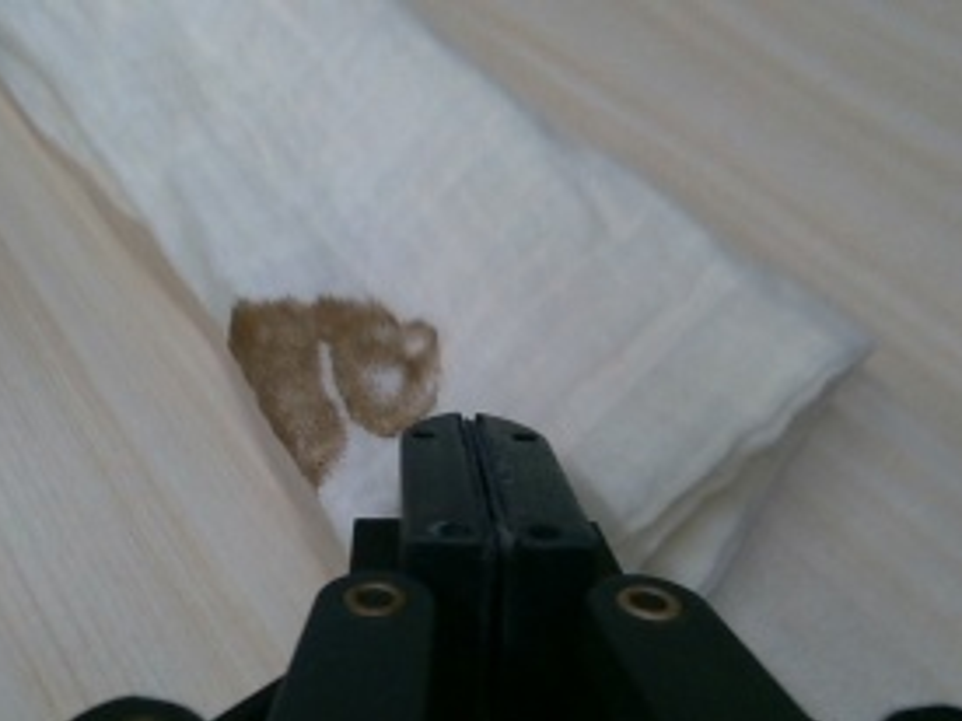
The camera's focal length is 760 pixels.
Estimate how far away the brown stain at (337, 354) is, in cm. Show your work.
Physical span ≈ 2.9 cm
Endpoints: (261, 405), (396, 317)
Span in pixels = √((396 - 261)² + (405 - 317)²) = 161 px
Distance = focal length × physical span / span in pixels = 760 × 2.9 / 161 = 13.7 cm
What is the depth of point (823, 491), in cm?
11.9
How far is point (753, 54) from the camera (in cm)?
16.0
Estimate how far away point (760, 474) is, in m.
0.106
